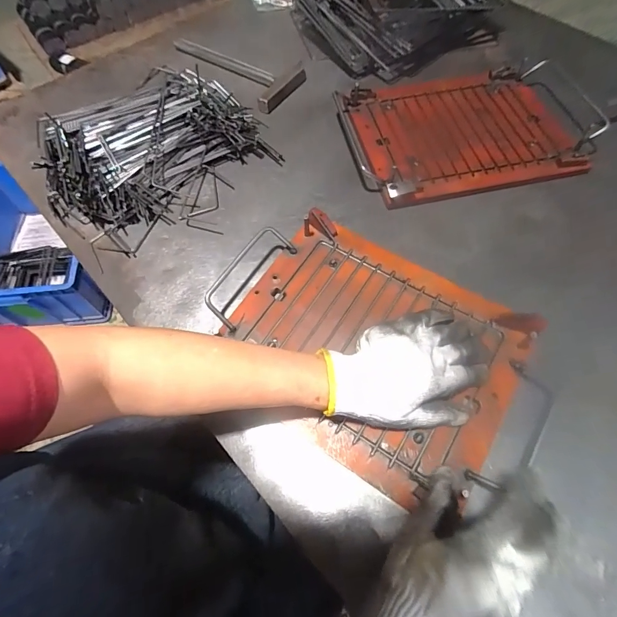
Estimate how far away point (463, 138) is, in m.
0.55
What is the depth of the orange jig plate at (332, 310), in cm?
42.7
